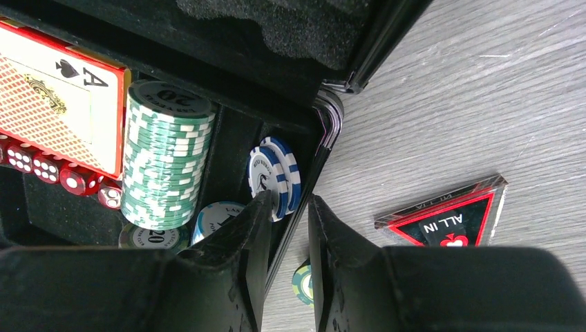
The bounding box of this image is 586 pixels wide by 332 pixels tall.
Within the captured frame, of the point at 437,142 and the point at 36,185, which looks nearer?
the point at 437,142

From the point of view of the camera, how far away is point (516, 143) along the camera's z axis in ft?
0.47

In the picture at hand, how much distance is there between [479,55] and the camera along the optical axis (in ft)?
0.43

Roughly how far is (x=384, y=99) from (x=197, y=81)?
0.09 meters

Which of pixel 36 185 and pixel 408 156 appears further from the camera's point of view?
pixel 36 185

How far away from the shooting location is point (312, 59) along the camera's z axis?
0.334 feet

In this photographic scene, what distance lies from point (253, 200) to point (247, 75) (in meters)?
0.05

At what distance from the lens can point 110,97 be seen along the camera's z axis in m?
0.15

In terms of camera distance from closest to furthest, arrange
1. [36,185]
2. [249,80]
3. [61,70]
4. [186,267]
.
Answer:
[186,267] < [249,80] < [61,70] < [36,185]

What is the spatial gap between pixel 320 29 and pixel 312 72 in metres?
0.03

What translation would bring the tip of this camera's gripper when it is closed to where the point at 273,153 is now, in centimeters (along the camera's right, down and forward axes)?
(-0.7, -2.3, -0.9)

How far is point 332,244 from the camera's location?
0.08 m

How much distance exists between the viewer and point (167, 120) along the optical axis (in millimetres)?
125

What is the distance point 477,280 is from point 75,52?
0.18 m

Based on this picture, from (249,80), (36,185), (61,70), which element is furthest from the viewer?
(36,185)

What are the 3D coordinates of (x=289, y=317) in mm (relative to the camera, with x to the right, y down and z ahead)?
(-4, 118, 233)

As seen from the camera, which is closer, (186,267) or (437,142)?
(186,267)

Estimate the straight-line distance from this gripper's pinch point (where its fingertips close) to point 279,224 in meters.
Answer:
0.01

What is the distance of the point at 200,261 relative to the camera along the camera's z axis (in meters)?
0.07

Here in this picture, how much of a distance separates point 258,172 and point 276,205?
0.02 m

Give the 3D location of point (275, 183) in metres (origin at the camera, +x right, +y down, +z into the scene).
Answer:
(-0.009, 0.008, 0.138)

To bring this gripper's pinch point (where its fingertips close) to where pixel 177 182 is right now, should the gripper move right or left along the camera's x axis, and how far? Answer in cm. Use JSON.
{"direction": "left", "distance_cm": 5.4}

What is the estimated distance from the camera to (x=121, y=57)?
0.395 feet

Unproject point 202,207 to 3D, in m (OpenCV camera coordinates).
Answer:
(-0.052, 0.023, 0.170)

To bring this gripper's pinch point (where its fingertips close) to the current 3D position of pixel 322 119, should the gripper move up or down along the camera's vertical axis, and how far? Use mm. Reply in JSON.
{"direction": "up", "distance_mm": 36}

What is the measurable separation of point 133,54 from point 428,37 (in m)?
0.13

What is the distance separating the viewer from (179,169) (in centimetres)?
14.0
